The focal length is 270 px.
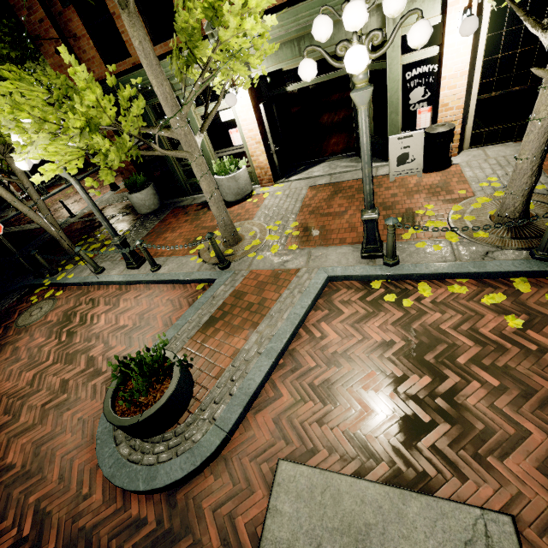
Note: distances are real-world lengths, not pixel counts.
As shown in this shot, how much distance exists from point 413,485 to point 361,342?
5.43ft

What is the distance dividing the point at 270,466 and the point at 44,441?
3531 mm

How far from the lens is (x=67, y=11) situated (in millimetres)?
7246

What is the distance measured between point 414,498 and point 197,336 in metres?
3.51

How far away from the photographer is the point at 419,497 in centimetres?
249

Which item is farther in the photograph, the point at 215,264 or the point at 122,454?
the point at 215,264

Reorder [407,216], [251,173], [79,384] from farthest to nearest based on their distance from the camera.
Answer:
1. [251,173]
2. [407,216]
3. [79,384]

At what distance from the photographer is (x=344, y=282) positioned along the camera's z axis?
486 cm

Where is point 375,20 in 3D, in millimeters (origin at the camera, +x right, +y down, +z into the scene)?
(2180, -5454, 5887)

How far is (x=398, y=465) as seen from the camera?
2.72 meters

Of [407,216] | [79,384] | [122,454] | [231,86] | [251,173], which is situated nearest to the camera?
[122,454]

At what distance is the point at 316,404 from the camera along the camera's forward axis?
338cm

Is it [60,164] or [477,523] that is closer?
[477,523]

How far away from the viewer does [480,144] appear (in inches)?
275

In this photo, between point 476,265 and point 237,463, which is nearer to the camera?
point 237,463

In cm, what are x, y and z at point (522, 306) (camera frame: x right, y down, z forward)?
(328, 43, 361)

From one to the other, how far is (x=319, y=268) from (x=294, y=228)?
1780 mm

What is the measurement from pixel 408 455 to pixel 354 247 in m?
3.44

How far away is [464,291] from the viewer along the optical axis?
4.02 meters

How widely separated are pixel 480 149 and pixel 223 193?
7.01 meters

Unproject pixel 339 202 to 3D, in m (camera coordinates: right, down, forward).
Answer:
(1.64, -1.79, 6.86)

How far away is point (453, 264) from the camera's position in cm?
428

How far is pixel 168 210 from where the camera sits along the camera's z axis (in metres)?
9.87
